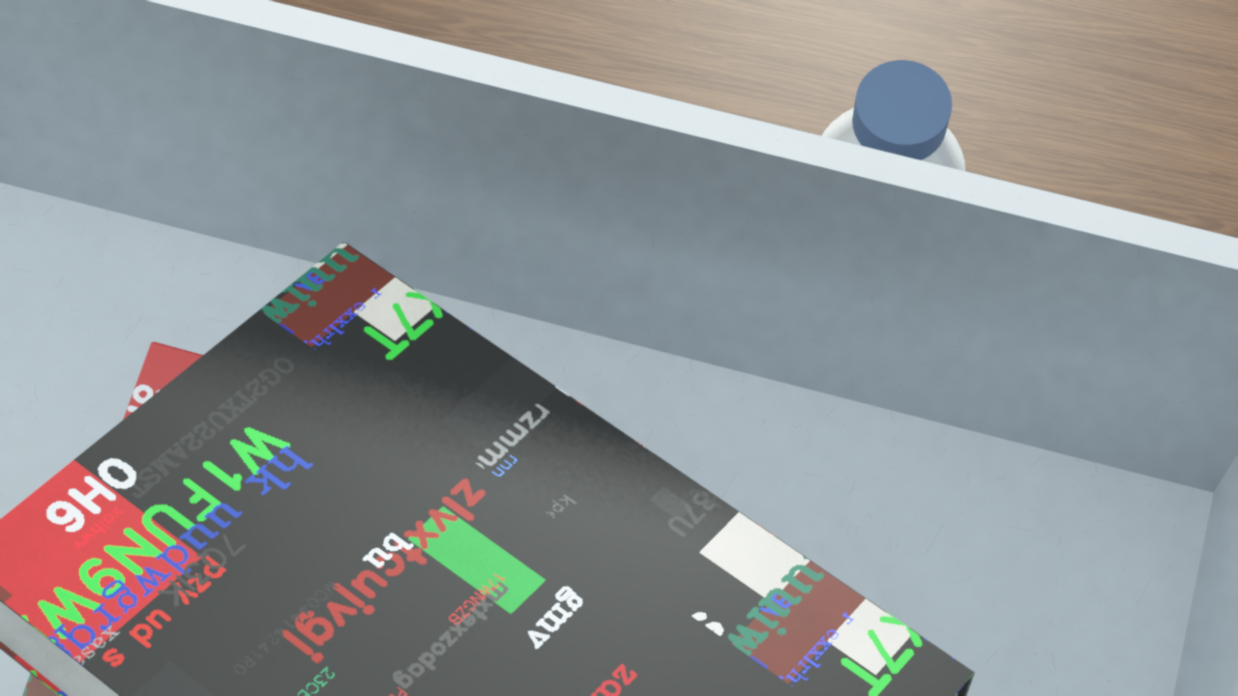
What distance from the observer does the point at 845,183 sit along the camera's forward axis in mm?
780

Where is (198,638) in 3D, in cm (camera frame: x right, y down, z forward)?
(-11.7, 8.1, 72.5)

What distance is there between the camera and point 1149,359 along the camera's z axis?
0.831 m

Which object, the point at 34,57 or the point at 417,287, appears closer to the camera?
the point at 34,57

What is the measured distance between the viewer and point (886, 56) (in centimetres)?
197.9

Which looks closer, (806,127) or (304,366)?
(304,366)

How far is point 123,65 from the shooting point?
2.761ft

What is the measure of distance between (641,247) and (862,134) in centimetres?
8.9

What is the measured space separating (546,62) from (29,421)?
109.3 cm

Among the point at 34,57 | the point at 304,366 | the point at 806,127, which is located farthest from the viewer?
the point at 806,127

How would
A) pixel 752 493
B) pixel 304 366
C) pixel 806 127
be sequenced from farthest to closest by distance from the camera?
1. pixel 806 127
2. pixel 752 493
3. pixel 304 366

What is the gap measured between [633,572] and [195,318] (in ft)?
0.833

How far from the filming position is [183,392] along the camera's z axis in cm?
77.9

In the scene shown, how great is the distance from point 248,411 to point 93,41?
14.1 cm

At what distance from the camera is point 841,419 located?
3.027 ft

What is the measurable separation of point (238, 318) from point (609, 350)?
134 millimetres

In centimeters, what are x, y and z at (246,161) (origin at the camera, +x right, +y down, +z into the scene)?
(-12.6, -6.3, 88.3)

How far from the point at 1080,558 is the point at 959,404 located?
0.222 ft

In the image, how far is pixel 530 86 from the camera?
78.5cm

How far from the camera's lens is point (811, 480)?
913 mm

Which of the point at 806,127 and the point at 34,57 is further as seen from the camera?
the point at 806,127

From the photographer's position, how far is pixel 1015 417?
900 millimetres

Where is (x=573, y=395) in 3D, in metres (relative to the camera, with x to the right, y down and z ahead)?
(-0.016, 0.017, 0.926)
